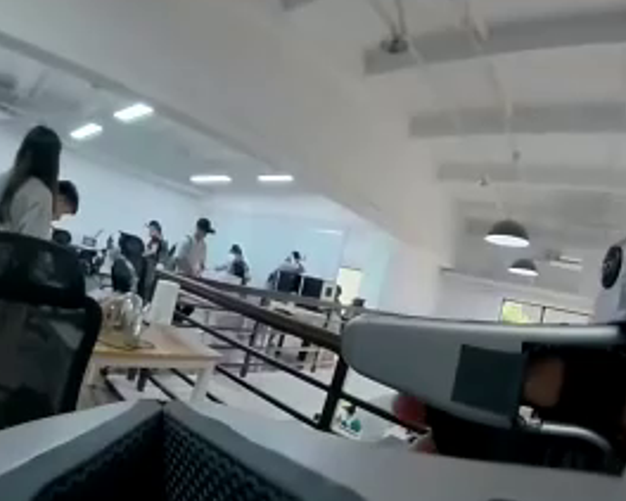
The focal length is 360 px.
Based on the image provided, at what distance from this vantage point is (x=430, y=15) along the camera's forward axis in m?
3.21

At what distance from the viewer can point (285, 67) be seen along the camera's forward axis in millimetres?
3137

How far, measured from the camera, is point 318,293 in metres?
5.41

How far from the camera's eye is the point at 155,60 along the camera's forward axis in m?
2.02

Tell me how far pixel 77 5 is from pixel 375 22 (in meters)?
2.73

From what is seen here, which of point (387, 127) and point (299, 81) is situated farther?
point (387, 127)

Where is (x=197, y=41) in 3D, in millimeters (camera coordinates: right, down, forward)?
(-726, -1521, 2289)

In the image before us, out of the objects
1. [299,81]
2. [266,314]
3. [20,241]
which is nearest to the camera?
[20,241]

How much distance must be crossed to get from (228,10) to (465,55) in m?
2.41

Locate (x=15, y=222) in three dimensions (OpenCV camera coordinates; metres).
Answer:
(-1.139, -0.103, 1.076)

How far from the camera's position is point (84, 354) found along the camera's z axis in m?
0.85

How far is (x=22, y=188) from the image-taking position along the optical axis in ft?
3.57

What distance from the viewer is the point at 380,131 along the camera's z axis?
4879 mm

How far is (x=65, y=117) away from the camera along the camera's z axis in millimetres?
4242

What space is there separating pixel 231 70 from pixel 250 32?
430mm

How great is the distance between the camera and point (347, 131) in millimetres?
4180

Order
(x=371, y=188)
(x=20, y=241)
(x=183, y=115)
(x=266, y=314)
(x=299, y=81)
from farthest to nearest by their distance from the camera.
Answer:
1. (x=371, y=188)
2. (x=299, y=81)
3. (x=183, y=115)
4. (x=266, y=314)
5. (x=20, y=241)

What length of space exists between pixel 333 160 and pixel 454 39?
1.76 metres

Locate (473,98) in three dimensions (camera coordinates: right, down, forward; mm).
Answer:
(2080, -1797, 4518)

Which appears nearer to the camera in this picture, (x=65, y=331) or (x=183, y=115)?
(x=65, y=331)

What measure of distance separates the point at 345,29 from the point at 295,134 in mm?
1200

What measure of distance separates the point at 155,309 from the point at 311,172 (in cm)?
228.9
